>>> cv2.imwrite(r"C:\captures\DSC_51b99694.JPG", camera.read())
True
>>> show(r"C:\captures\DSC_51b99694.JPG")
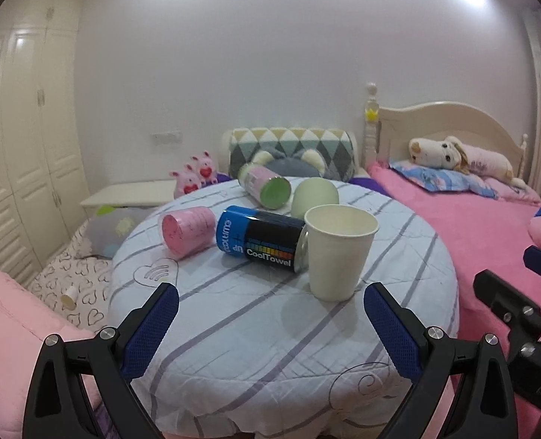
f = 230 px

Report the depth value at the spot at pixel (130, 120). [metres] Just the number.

1.288

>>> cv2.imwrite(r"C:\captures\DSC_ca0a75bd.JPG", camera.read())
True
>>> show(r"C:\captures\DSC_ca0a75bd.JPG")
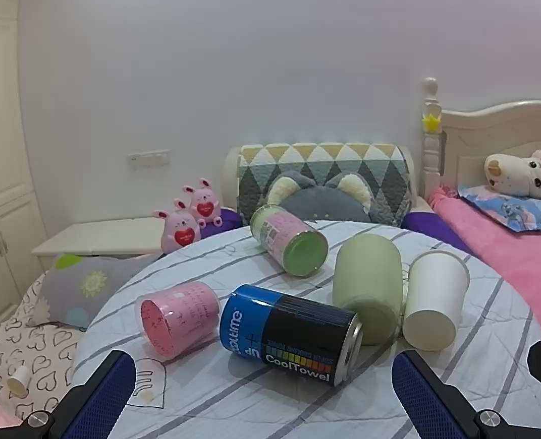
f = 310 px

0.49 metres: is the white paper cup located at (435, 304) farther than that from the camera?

Nope

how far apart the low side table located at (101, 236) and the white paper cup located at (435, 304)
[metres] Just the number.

1.453

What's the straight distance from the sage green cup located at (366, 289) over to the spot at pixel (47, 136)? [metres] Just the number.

1.908

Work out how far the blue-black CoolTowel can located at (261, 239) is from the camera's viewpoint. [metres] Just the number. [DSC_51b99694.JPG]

0.256

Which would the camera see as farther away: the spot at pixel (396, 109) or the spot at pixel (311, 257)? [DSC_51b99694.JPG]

spot at pixel (396, 109)

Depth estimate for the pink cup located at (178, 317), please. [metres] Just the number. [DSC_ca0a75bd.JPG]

0.248

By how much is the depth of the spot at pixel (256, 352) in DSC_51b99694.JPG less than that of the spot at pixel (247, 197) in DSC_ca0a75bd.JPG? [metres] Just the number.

0.994

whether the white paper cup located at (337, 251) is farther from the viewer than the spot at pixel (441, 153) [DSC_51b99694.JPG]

Nope

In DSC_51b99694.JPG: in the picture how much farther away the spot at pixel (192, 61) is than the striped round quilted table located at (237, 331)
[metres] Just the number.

0.909

